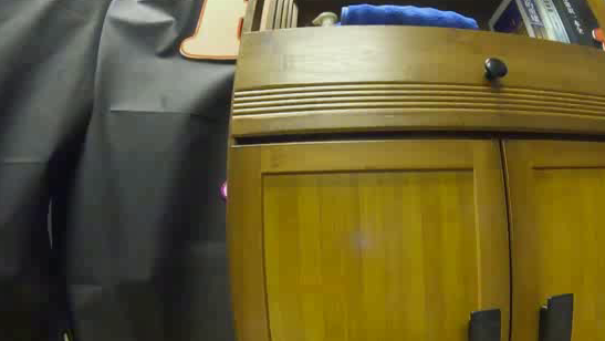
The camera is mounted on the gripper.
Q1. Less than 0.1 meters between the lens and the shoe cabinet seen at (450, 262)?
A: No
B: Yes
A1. A: No

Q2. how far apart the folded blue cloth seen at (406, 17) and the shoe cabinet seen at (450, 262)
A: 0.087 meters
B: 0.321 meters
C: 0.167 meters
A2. B: 0.321 meters

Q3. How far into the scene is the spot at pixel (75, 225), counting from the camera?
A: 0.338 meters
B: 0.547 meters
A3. B: 0.547 meters

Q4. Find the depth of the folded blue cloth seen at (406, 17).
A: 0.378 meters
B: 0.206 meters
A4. A: 0.378 meters

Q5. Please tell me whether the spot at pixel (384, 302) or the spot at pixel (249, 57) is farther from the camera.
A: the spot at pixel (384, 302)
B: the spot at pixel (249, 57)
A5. B: the spot at pixel (249, 57)

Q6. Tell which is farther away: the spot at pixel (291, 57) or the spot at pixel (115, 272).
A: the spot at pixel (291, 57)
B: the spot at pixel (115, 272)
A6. B: the spot at pixel (115, 272)

